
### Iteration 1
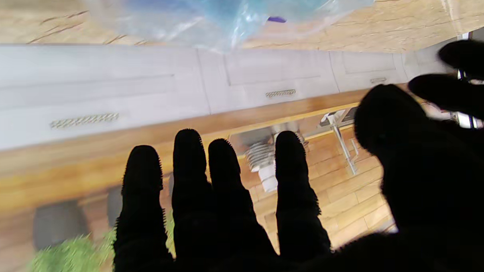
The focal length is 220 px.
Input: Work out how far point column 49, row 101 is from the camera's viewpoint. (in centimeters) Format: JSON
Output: {"result_cm": 28.5}

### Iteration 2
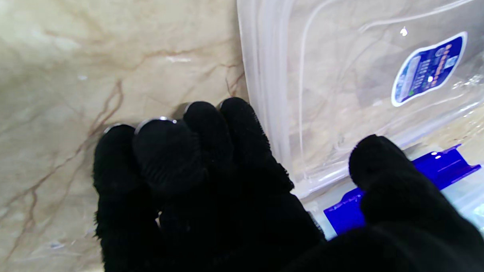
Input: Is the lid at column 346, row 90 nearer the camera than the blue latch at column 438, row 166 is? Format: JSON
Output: {"result": true}

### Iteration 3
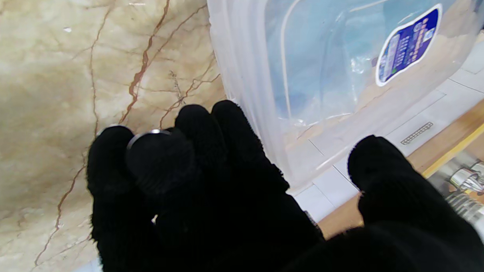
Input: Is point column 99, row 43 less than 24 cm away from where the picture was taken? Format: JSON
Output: {"result": true}
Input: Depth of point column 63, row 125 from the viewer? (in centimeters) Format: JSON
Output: {"result_cm": 16.4}
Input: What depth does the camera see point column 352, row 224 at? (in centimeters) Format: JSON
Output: {"result_cm": 31.7}
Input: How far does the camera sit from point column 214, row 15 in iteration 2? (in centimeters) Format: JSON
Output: {"result_cm": 8.0}
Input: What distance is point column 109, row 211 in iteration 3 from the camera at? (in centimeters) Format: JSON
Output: {"result_cm": 8.6}

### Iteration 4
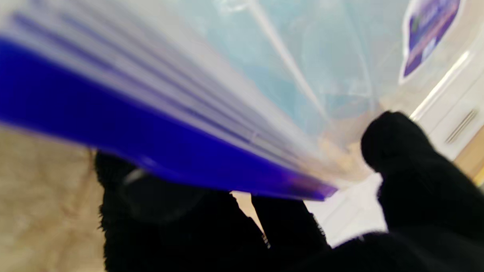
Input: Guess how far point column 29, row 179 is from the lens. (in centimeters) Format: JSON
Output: {"result_cm": 9.5}
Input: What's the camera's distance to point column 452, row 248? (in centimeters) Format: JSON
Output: {"result_cm": 4.7}
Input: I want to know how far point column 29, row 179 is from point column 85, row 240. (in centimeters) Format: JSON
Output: {"result_cm": 6.0}
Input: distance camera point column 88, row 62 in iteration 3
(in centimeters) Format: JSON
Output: {"result_cm": 14.5}
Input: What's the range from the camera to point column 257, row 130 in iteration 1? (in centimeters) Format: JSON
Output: {"result_cm": 42.7}

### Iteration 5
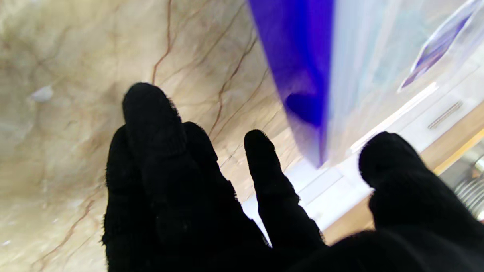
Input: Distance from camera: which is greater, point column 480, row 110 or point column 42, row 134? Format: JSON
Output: {"result": "point column 480, row 110"}
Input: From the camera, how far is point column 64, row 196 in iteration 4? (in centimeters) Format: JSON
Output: {"result_cm": 11.0}
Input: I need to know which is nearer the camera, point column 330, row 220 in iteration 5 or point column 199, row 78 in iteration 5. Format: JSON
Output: {"result": "point column 199, row 78 in iteration 5"}
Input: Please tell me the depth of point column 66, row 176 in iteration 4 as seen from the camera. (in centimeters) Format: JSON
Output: {"result_cm": 10.5}
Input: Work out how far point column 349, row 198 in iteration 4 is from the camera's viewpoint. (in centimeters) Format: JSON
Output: {"result_cm": 37.1}
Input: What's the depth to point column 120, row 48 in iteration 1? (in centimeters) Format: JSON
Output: {"result_cm": 31.8}
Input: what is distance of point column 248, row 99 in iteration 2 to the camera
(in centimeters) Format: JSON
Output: {"result_cm": 10.9}
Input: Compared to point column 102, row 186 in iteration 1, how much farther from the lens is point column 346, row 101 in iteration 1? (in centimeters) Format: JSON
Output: {"result_cm": 25.1}
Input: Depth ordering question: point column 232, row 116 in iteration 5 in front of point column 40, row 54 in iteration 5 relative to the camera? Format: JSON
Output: {"result": false}
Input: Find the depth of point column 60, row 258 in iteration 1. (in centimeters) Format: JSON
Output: {"result_cm": 27.0}
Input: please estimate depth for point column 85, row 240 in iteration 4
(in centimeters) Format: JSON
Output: {"result_cm": 13.5}
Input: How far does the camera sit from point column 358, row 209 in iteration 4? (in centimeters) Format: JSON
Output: {"result_cm": 35.9}
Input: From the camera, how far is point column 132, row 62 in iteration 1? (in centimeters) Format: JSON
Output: {"result_cm": 33.3}
